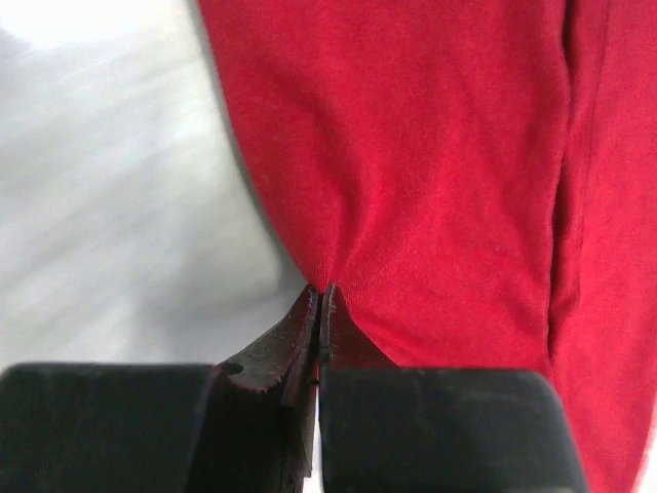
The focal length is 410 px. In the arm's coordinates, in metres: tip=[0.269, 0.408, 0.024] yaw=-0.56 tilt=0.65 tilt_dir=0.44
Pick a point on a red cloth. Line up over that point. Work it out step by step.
Red cloth: at (450, 154)
Spot straight below the gripper: (315, 286)
Gap right in the image ≈ 0.066 m
Gap up in the image ≈ 0.045 m
Image right, in the arm's axes = (cos(yaw), sin(yaw)) = (cos(-0.56), sin(-0.56)) = (0.847, -0.531)
Image up, in the arm's axes = (-sin(yaw), cos(yaw)) = (0.531, 0.847)
Move = gap right · image right + gap up · image up = 0.066 · (0.847, -0.531) + 0.045 · (0.531, 0.847) = (0.080, 0.003) m
Goal = tip + move = (0.269, 0.408) + (0.080, 0.003) = (0.349, 0.411) m
Length of the move = √(0.080² + 0.003²) = 0.080 m
Lined up already (within 0.02 m)? 0.080 ≥ 0.02, so no
